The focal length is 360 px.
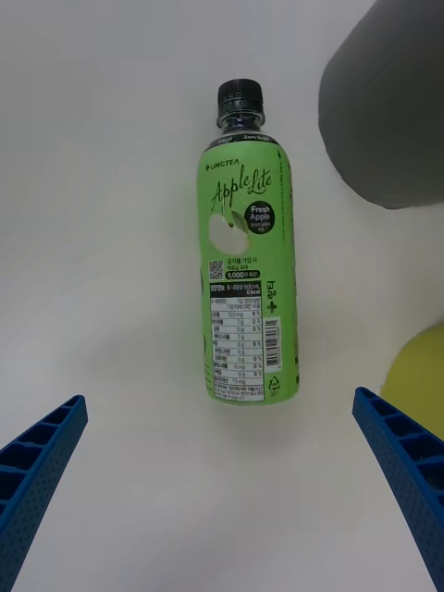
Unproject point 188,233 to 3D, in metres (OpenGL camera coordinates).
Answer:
(-0.024, 0.046, -0.264)

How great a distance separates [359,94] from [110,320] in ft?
0.761

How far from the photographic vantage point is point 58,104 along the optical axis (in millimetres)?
234

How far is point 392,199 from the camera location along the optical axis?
301 mm

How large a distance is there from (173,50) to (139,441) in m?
0.280

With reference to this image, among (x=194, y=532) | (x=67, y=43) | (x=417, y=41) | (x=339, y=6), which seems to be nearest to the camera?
(x=417, y=41)

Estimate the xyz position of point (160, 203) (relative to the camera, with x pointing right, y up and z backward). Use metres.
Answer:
(-0.043, 0.066, -0.257)

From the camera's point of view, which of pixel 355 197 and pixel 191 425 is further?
pixel 355 197

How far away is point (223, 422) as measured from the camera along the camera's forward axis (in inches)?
10.93

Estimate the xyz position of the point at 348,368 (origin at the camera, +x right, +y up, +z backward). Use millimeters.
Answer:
(111, -63, -315)

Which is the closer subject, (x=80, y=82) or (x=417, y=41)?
(x=417, y=41)

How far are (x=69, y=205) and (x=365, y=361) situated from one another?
270mm

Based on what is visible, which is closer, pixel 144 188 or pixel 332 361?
pixel 144 188

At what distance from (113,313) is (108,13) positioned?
0.203 m

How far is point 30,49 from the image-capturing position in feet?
0.747

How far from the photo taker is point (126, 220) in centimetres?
25.0

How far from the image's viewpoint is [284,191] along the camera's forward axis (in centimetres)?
22.1

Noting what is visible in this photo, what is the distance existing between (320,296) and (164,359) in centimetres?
13.9

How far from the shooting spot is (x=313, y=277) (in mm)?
300

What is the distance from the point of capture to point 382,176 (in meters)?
0.274

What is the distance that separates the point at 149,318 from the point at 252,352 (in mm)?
82

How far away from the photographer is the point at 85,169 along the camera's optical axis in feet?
0.787

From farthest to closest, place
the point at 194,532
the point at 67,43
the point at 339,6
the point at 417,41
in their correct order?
1. the point at 339,6
2. the point at 194,532
3. the point at 67,43
4. the point at 417,41
